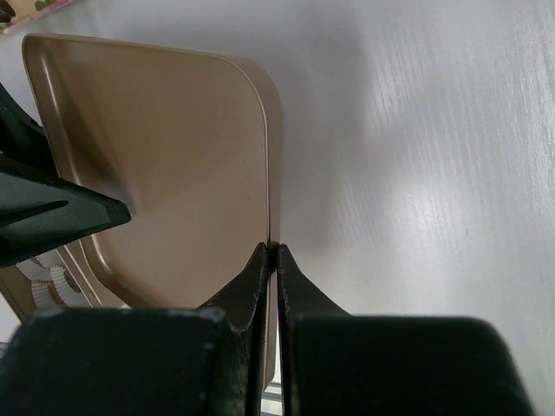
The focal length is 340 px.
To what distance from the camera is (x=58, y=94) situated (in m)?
0.208

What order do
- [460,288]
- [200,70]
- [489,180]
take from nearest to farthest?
1. [200,70]
2. [489,180]
3. [460,288]

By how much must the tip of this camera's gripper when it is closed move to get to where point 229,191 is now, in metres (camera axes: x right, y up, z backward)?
(-0.022, 0.026, -0.024)

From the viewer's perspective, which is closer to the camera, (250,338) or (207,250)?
(250,338)

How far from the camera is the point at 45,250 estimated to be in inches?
7.82

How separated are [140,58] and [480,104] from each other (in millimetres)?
170

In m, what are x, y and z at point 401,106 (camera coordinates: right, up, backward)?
(0.067, 0.055, -0.185)

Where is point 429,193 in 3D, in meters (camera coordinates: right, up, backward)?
(0.087, 0.008, -0.195)

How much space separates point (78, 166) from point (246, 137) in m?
0.145

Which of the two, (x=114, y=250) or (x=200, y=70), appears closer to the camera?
(x=200, y=70)

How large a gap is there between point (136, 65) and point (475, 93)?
16.9cm

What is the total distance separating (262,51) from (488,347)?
20.9 centimetres

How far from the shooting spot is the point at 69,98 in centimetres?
20.5

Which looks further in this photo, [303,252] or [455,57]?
[303,252]

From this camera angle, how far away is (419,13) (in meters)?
0.165

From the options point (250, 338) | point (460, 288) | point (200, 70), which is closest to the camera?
point (250, 338)

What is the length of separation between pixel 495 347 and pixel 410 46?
17.6 cm

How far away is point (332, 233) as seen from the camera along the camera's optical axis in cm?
23.4

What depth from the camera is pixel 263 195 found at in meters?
0.162

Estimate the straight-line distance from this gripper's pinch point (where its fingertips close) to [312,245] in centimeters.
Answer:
10.0

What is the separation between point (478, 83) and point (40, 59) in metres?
0.242

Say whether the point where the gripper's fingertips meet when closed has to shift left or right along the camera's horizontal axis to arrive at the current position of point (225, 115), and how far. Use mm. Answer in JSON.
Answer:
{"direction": "left", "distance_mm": 22}

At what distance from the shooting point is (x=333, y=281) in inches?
9.81

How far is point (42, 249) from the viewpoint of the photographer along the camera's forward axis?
19.7 centimetres

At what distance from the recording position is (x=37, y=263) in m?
0.391

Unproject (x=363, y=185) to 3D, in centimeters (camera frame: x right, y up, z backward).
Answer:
(5.3, 1.4, -21.1)

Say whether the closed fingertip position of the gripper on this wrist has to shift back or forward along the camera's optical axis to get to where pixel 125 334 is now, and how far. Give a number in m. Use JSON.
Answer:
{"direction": "back", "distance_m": 0.117}
